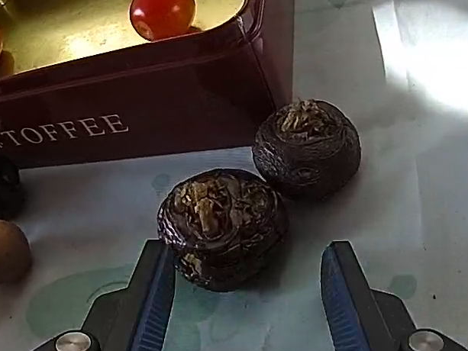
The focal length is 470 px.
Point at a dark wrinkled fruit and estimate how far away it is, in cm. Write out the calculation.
Position in the image: (224, 223)
Edges: (197, 176), (254, 276)
Size in pixels = sqrt((254 - 197)**2 + (276 - 176)**2) = 115 px
True size ~ 3.2 cm
Distance from the camera = focal length * true size / size in pixels = 470 * 3.2 / 115 = 13.1 cm
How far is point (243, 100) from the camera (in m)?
0.15
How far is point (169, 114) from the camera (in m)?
0.16
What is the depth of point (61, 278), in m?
0.15
